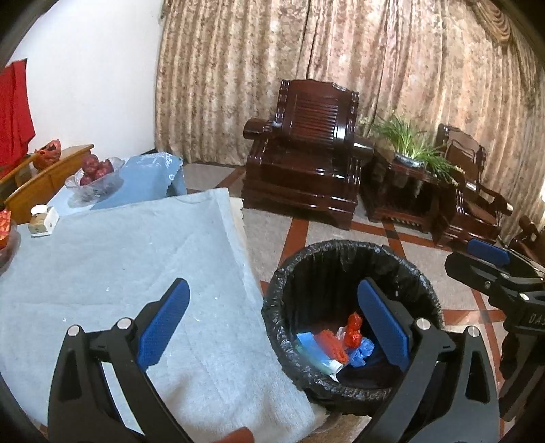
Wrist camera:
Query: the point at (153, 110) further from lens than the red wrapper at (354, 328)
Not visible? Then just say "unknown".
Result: yes
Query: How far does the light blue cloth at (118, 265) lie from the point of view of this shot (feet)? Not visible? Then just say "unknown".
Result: 1 ft
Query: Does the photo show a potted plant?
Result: yes
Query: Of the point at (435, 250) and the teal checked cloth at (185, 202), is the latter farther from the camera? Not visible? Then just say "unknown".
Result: unknown
